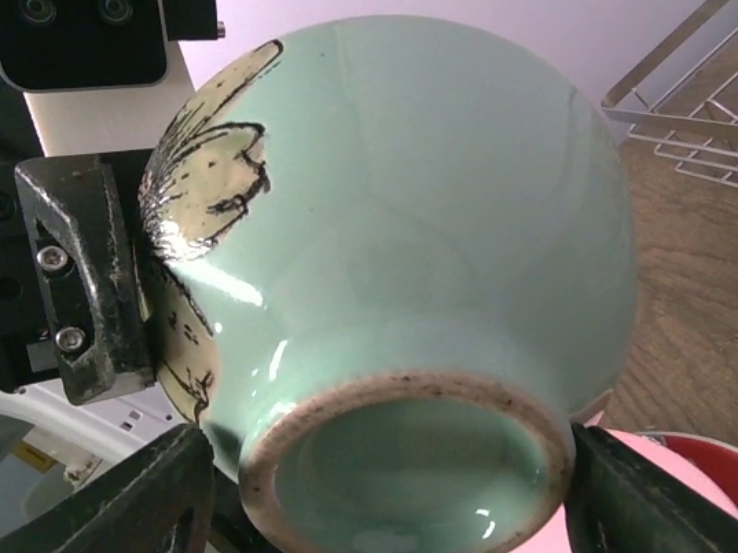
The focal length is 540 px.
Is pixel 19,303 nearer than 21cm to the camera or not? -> Yes.
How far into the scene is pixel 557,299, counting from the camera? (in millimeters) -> 84mm.
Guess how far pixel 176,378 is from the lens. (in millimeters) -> 95mm.
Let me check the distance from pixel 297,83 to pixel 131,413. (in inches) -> 16.6in.
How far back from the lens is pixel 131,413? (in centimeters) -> 44.1cm.
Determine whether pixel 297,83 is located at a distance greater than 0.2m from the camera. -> No.
